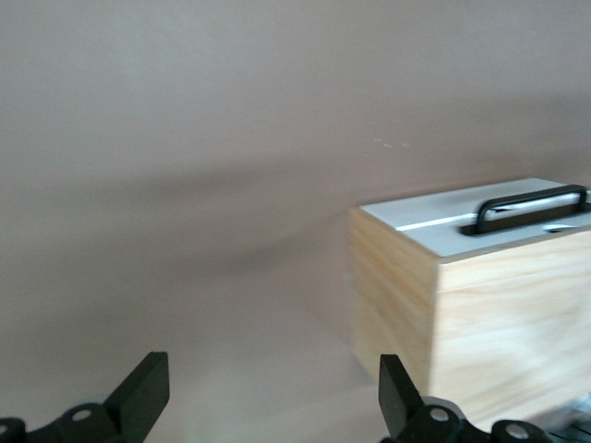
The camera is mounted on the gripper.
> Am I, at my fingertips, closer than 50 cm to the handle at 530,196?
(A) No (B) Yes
B
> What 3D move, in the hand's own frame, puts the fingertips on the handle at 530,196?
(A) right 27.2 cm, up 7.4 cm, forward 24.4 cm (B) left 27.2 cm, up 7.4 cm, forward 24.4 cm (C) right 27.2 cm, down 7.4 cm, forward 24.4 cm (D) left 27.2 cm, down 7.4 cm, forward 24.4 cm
A
